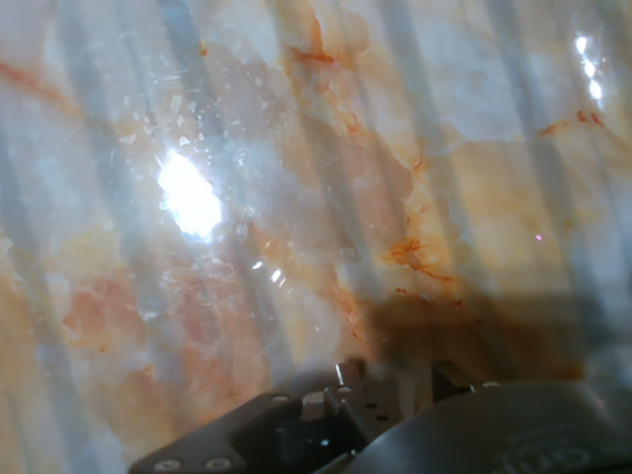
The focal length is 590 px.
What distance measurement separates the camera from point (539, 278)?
0.262 m

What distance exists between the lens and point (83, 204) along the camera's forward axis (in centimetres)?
25.1

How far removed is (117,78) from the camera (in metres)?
0.253

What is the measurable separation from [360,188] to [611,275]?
4.55 inches

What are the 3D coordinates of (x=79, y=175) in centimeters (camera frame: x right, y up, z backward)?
(-10.1, 2.6, -25.1)

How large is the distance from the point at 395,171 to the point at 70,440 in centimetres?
17.9

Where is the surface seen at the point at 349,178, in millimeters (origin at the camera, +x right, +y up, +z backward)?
(15, 25, -258)

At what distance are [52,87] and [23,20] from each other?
0.102ft

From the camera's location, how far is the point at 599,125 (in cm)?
26.5

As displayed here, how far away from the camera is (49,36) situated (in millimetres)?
252

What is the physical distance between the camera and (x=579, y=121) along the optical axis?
264 mm

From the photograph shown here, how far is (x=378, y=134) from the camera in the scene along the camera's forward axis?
25.9 cm

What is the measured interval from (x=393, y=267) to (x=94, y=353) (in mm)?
133

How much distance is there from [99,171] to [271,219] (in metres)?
0.076

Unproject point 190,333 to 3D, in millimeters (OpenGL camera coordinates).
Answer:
(-54, -41, -252)

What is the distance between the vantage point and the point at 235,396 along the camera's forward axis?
9.96 inches

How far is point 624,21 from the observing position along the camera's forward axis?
0.873 ft

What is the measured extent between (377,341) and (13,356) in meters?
0.154
